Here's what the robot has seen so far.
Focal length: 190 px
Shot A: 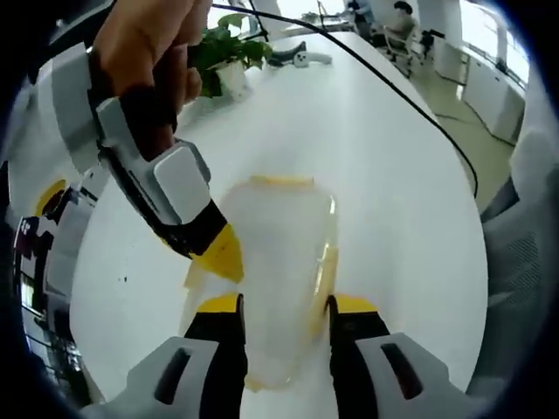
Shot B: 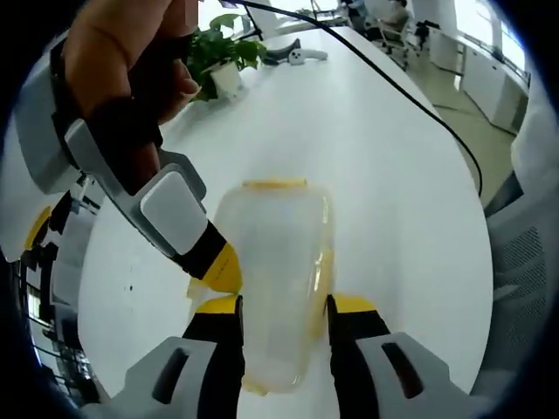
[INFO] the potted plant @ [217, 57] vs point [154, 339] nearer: point [154, 339]
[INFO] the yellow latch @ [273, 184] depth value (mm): 260
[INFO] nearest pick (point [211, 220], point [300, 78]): point [211, 220]
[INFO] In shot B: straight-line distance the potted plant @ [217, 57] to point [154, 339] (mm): 644
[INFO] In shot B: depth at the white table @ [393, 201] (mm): 196
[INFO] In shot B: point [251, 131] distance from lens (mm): 345
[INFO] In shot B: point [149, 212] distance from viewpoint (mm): 51
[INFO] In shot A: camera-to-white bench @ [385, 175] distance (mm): 223
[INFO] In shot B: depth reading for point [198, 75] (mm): 354
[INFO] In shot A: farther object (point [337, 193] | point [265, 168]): point [265, 168]
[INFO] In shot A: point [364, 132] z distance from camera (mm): 271
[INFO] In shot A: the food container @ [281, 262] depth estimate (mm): 204
